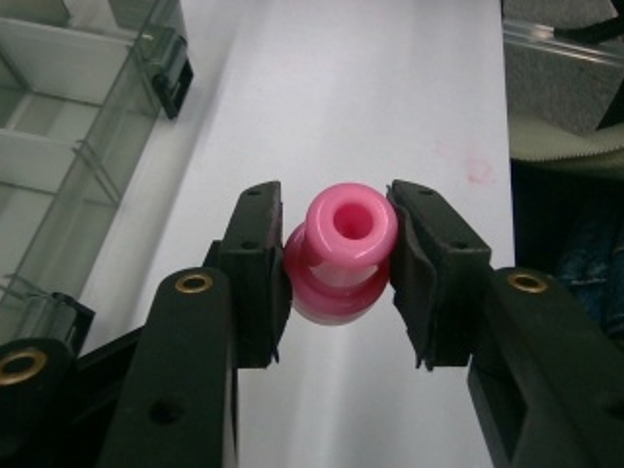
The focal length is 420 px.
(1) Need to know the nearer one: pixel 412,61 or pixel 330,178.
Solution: pixel 330,178
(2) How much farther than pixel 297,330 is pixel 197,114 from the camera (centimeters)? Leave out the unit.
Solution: 3.9
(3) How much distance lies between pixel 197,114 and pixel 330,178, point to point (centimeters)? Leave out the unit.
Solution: 7.1
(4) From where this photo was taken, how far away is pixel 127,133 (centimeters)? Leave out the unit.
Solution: 16.8
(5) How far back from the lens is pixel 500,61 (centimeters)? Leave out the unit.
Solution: 23.3
